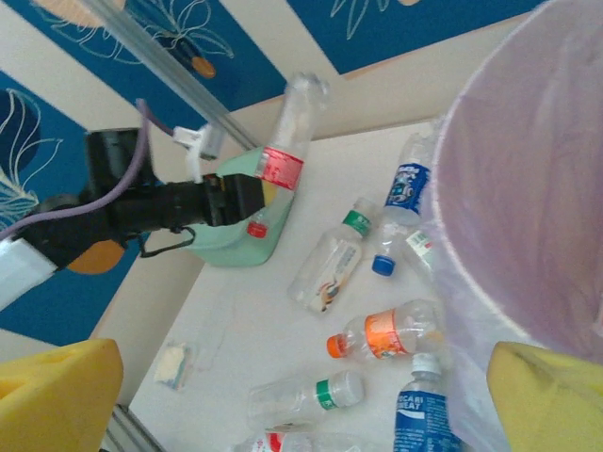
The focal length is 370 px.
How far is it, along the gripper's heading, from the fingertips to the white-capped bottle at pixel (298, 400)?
9.9 inches ahead.
